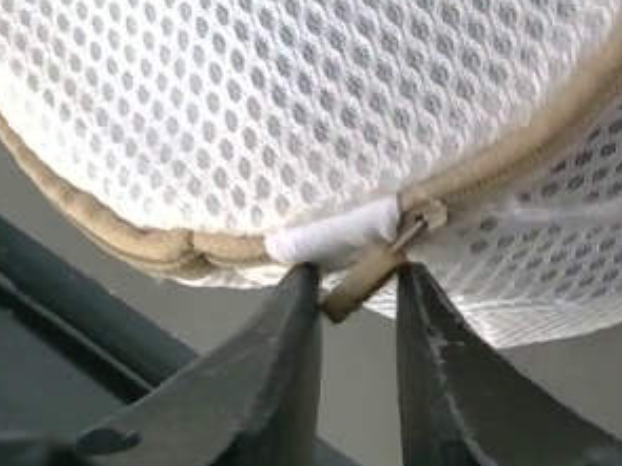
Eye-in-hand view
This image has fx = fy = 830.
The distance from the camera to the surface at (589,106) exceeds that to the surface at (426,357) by 0.02 m.
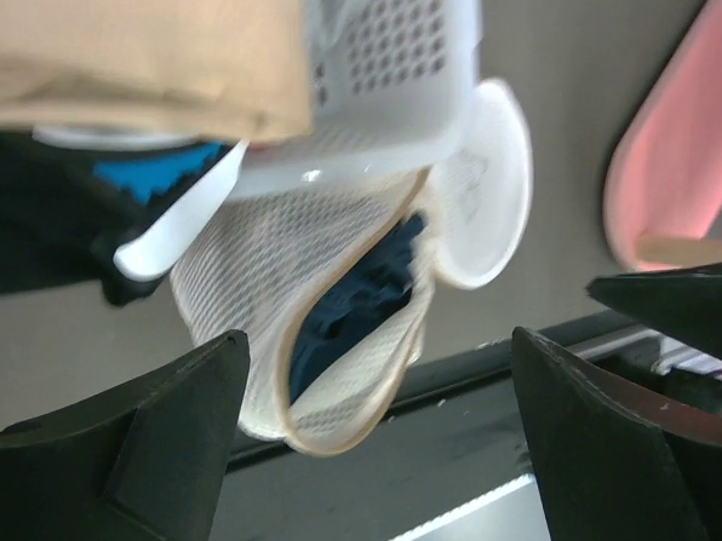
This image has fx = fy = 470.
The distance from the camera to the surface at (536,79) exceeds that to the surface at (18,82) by 0.26 m.
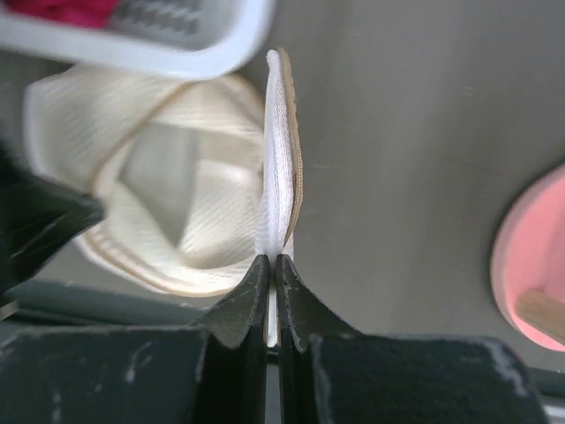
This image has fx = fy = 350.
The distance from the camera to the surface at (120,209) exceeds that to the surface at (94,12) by 0.05 m.
